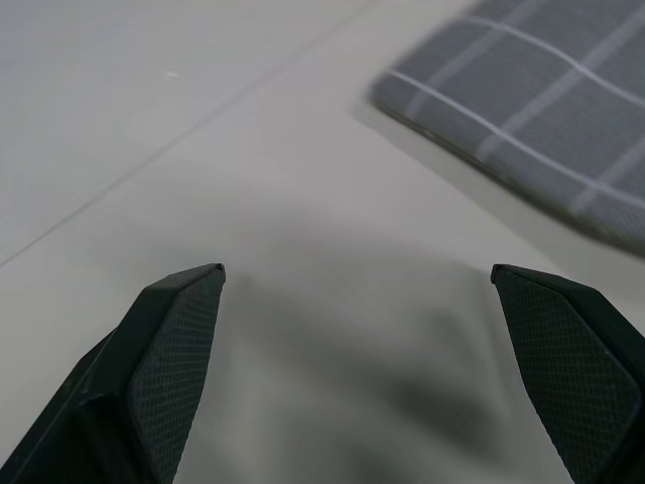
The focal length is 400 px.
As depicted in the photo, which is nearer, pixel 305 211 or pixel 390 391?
pixel 390 391

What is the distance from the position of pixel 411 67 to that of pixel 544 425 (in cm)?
14.9

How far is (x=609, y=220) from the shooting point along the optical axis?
11.8 cm

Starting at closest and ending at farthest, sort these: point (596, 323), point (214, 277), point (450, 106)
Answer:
point (596, 323), point (214, 277), point (450, 106)

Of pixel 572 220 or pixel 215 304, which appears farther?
pixel 572 220

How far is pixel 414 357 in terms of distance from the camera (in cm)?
10.7

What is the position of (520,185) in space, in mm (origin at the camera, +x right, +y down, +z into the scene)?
(65, -19, 131)

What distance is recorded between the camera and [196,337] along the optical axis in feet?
0.27

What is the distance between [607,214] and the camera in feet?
0.39

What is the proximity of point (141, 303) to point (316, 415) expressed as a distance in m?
0.05

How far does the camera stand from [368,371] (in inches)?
4.26

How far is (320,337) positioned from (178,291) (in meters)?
0.05

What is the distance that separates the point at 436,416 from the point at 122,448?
0.07 m

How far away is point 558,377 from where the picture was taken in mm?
73

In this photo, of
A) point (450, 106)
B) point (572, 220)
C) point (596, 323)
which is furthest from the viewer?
point (450, 106)

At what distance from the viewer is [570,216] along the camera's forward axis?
12.3 centimetres

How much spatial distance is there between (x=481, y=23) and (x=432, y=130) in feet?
0.23

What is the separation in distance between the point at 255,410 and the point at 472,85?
0.14 m

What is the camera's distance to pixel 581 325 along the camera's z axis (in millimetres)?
67

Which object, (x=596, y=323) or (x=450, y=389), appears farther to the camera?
(x=450, y=389)

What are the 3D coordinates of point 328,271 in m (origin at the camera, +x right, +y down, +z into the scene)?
(0.002, 0.009, 0.127)

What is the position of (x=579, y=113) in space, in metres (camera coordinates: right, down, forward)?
(0.091, -0.046, 0.140)

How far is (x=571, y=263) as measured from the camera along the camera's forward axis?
0.12 metres
